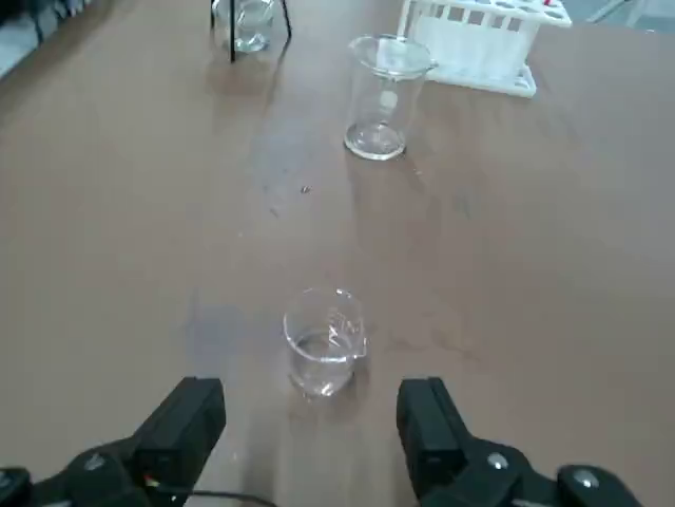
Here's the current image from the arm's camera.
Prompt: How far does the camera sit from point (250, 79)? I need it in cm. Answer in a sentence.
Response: Point (250, 79) sits 50.4 centimeters from the camera.

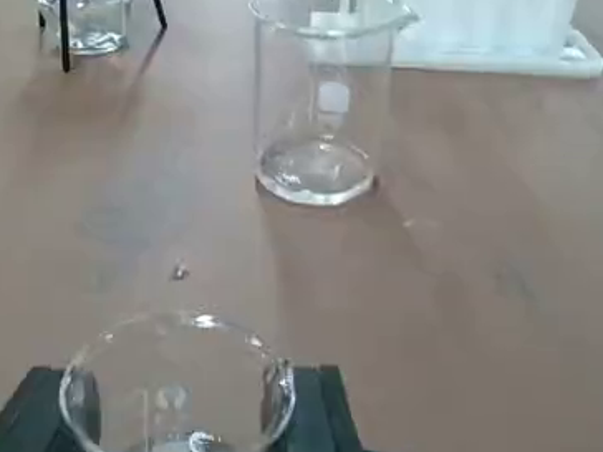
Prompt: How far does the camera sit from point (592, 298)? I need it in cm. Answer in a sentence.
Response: Point (592, 298) sits 30.2 centimeters from the camera.

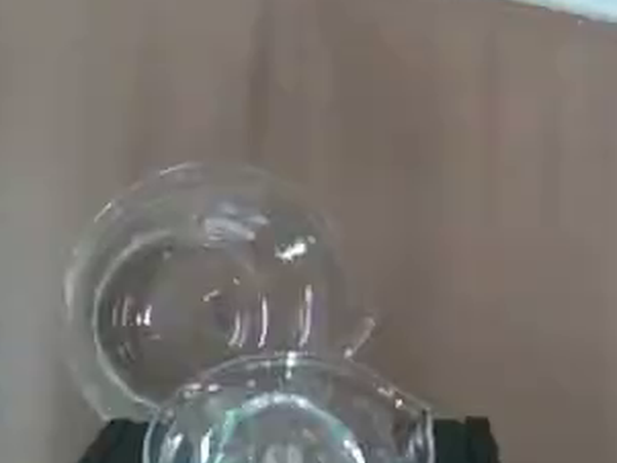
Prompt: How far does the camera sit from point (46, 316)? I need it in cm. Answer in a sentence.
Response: Point (46, 316) sits 29.4 centimeters from the camera.

